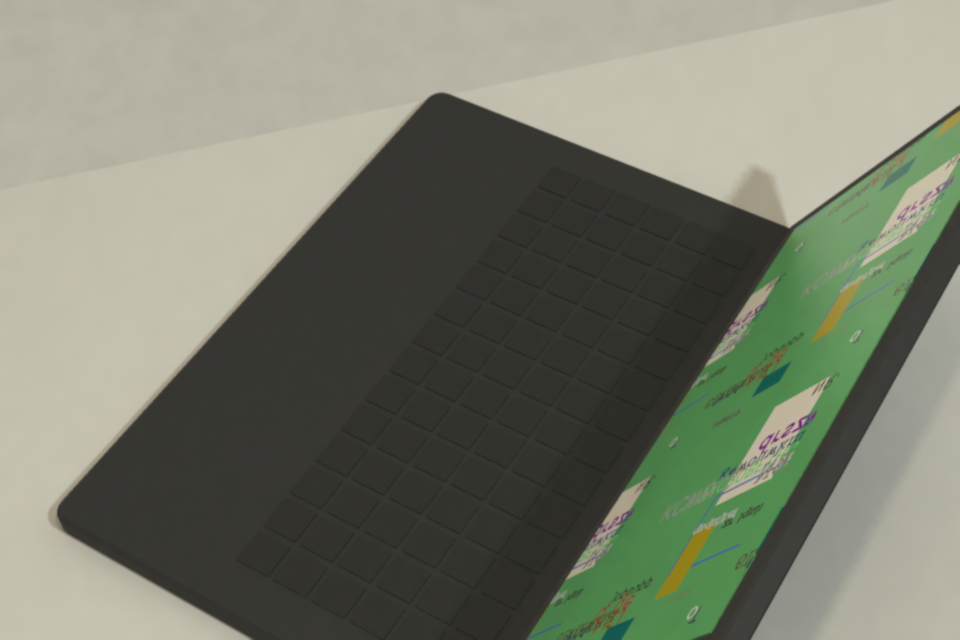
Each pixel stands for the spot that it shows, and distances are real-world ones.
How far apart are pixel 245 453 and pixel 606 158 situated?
0.793 feet

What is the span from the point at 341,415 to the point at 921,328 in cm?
27.8

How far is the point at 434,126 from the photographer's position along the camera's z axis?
2.676 ft

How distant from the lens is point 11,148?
6.386ft

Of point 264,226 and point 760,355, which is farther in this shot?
point 264,226

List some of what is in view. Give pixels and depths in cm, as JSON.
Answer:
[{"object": "laptop", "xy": [527, 397], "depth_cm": 70.3}]

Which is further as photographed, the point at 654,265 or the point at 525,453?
the point at 654,265

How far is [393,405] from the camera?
0.70 m

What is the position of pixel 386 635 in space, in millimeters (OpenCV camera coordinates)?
(-37, 125, 629)

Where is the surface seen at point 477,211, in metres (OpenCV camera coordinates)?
(-0.001, -0.053, 0.776)

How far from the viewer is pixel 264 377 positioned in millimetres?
715

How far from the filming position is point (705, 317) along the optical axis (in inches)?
28.62

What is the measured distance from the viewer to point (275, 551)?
65.5 centimetres

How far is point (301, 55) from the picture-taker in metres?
2.04

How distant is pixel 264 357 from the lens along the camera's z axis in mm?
722

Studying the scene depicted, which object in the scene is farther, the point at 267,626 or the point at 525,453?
the point at 525,453

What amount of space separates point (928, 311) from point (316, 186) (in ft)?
1.23

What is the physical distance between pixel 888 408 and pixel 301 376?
263mm
